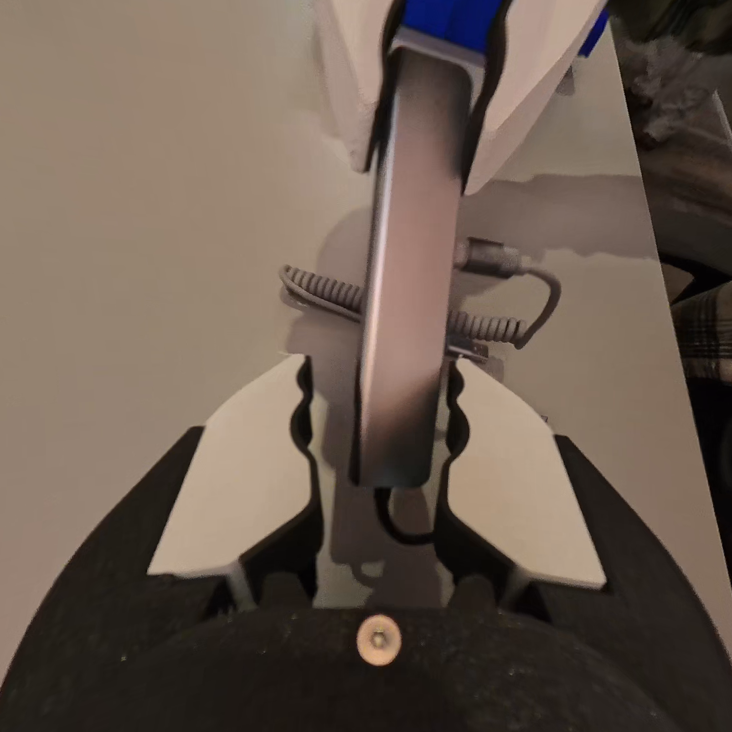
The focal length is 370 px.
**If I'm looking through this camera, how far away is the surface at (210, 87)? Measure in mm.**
around 316 millimeters

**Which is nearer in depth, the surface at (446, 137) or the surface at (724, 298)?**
the surface at (446, 137)

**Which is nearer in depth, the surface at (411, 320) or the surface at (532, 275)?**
the surface at (411, 320)

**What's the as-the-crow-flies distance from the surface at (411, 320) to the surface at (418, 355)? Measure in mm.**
around 11 millimeters

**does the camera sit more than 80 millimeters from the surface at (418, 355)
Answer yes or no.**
yes

